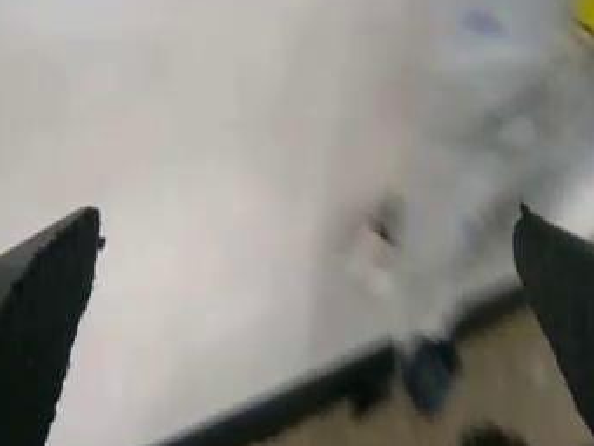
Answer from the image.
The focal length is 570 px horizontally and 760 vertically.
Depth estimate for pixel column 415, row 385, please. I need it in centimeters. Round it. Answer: It's roughly 61 cm from the lens.
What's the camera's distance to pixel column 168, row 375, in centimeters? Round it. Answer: About 41 cm from the camera.
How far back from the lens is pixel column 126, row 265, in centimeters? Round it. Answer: Around 34 cm.
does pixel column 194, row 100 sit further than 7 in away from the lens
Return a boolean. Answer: True
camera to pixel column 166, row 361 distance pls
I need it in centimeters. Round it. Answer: Close to 40 cm.
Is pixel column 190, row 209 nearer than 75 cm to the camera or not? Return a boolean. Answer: True
